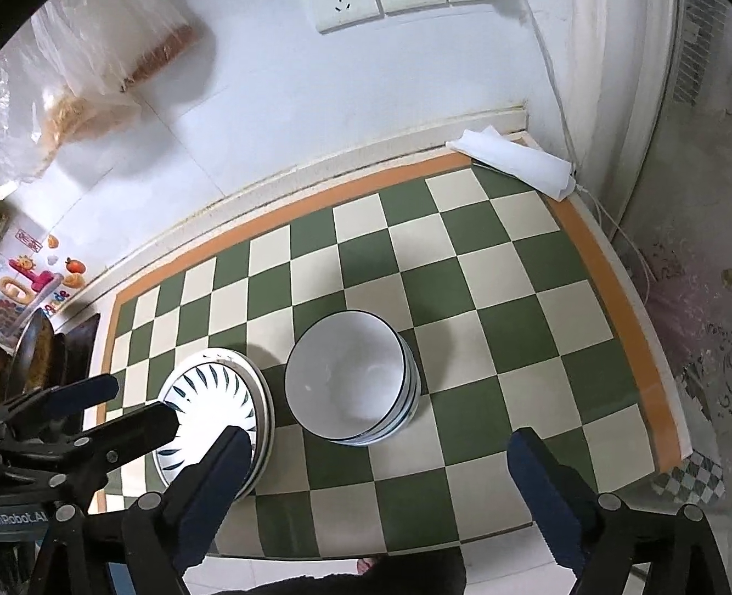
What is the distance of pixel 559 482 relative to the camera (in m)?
0.07

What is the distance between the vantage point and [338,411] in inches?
12.73

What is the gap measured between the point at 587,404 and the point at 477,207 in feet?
0.97

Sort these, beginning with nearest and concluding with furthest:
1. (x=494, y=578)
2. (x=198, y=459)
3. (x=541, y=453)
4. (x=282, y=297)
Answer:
1. (x=541, y=453)
2. (x=198, y=459)
3. (x=282, y=297)
4. (x=494, y=578)

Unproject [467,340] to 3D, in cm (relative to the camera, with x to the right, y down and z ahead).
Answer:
(11.2, 4.6, 36.1)

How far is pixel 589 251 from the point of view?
366 millimetres

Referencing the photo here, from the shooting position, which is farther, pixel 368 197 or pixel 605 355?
pixel 368 197

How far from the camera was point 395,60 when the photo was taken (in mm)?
406

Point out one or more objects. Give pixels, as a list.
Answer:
- plastic bag (89, 73)
- dark pan (34, 353)

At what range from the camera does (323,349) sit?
32.7 cm

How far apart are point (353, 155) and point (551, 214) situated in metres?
0.33

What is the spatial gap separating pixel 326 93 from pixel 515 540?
1.23 metres

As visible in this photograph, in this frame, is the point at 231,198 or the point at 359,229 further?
the point at 231,198

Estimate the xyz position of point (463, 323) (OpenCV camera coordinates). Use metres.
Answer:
(0.111, 0.028, 0.372)

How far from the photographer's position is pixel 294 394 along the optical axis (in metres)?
0.29

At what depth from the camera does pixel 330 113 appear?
1.562 feet

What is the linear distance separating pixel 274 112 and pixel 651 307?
667 mm

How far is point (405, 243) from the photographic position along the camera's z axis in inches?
17.75
